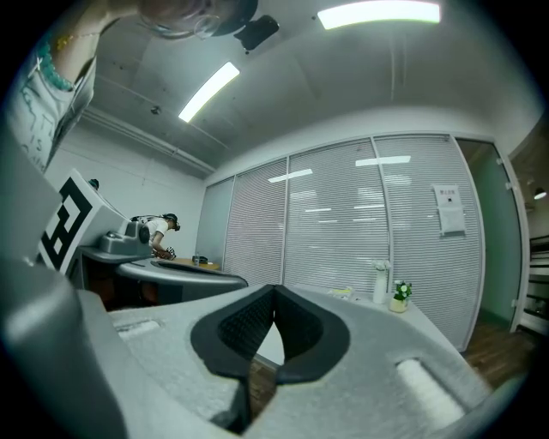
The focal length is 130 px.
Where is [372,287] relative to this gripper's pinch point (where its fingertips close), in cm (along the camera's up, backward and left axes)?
(-58.4, -85.6, -90.9)

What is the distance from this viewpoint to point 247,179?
7.083 ft

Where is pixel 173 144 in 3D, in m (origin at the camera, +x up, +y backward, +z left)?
(1.651, -2.148, 2.246)

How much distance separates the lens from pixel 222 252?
2076 mm

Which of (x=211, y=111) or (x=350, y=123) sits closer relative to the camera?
(x=350, y=123)

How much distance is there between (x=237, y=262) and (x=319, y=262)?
120.7 centimetres

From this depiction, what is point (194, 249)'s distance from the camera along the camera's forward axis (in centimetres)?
255.7

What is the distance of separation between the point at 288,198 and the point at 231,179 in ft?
4.590

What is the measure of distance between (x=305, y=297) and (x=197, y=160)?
3.253 metres

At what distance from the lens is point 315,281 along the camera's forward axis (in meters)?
1.266

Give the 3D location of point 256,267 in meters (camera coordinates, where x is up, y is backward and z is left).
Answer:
(-0.646, -1.660, 0.260)

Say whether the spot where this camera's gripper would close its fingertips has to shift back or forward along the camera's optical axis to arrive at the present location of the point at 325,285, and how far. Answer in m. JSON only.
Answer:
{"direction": "forward", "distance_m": 1.098}

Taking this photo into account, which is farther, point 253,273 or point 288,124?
point 288,124

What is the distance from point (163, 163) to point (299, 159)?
2889 millimetres

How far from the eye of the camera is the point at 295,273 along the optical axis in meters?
1.400

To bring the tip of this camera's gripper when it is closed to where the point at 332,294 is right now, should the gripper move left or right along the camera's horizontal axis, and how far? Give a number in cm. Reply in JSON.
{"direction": "right", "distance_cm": 46.8}

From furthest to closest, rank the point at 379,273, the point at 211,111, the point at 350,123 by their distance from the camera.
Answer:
the point at 211,111, the point at 350,123, the point at 379,273

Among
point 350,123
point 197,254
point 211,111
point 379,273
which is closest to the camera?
point 379,273

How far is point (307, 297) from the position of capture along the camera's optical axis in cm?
8.6

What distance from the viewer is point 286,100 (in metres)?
1.931

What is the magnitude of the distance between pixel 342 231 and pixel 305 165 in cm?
97.1

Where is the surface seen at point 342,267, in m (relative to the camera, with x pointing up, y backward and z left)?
(-0.471, -1.160, -0.658)

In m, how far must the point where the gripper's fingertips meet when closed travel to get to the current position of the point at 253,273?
1.730

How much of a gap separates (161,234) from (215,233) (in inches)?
41.98

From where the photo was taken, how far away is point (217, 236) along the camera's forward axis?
224.4 centimetres

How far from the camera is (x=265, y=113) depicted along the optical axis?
2201 millimetres

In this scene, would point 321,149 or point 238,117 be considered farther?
point 238,117
